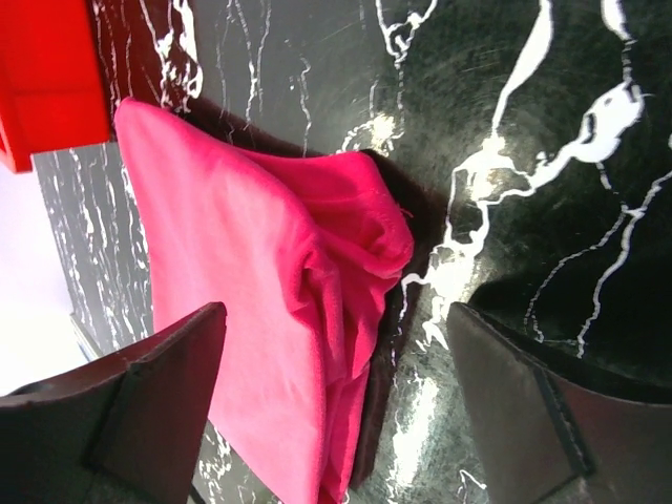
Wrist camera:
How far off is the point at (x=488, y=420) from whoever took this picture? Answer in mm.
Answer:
111
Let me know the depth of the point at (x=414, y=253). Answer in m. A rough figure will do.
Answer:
0.16
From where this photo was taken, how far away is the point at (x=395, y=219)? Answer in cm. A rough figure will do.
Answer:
16
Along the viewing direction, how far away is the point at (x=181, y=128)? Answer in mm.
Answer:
226
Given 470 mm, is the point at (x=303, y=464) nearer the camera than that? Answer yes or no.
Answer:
Yes.
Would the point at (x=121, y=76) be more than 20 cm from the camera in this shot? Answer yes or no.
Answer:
Yes.
